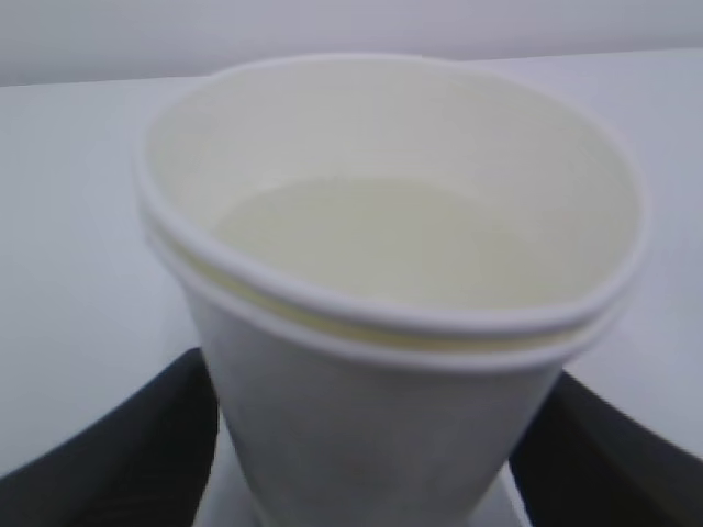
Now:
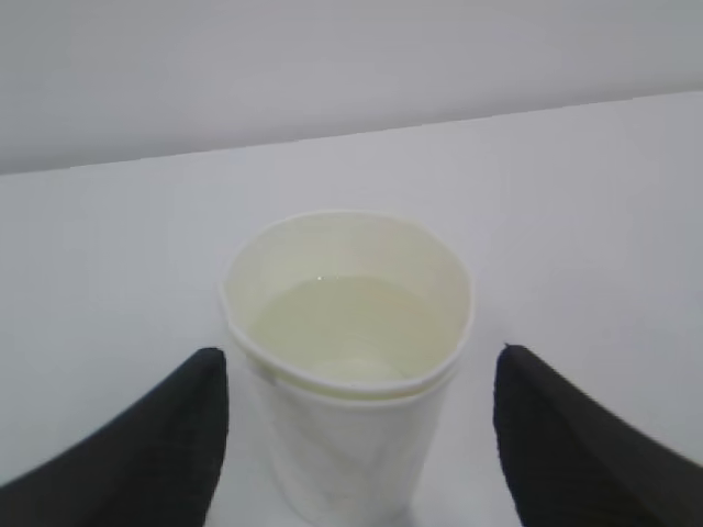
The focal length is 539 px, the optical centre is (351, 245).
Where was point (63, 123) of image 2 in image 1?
[17, 24]
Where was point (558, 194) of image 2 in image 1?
[626, 133]
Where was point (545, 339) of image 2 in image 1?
[635, 298]
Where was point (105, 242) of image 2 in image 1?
[49, 156]
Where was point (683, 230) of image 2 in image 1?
out of view
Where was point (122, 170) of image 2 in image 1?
[86, 84]
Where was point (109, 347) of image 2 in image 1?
[27, 278]
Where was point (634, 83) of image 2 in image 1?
[696, 31]
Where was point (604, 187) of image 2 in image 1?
[682, 128]
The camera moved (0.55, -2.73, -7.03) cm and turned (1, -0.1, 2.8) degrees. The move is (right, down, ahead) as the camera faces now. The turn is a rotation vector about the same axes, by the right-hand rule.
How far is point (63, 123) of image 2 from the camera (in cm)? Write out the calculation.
Same point in image 1: (17, 24)
Lens distortion: small
Corrected for the turn = (17, 24) rotated by (-1, 0.1, -2.8) degrees = (10, 52)
Shift in y = 52 - 123 = -71 px
Pixels from centre = 52 - 245 = -193 px
Depth = (focal length * move down - pixels from centre * move ahead) / shift = (539 * (-2.73) - (-193) * (-7.03)) / (-71) = (-1471.47 - 1356.79) / (-71) = -2828.26 / (-71) = 39.8 cm
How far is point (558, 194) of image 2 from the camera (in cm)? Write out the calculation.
Same point in image 1: (626, 133)
Lens distortion: small
Corrected for the turn = (626, 133) rotated by (-1, 0.1, -2.8) degrees = (621, 129)
Shift in y = 129 - 194 = -65 px
Pixels from centre = 129 - 245 = -116 px
Depth = (focal length * move down - pixels from centre * move ahead) / shift = (539 * (-2.73) - (-116) * (-7.03)) / (-65) = (-1471.47 - 815.48) / (-65) = -2286.95 / (-65) = 35.2 cm
